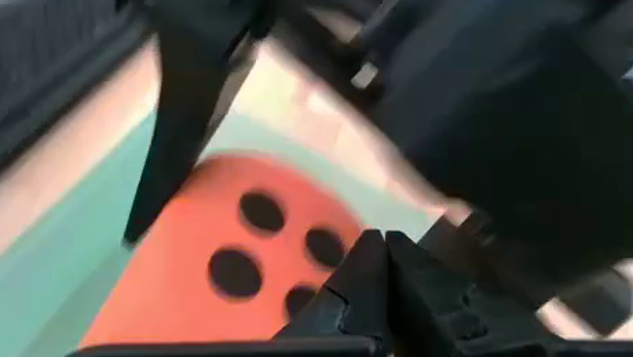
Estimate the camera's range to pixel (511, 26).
Around 8.6 centimeters.
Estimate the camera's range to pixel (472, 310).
Around 6.5 centimeters.
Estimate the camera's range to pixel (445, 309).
Around 6.7 centimeters.
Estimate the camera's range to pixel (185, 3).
Around 10.1 centimeters.
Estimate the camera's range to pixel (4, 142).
Around 21.2 centimeters.
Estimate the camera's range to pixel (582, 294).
Around 12.2 centimeters.
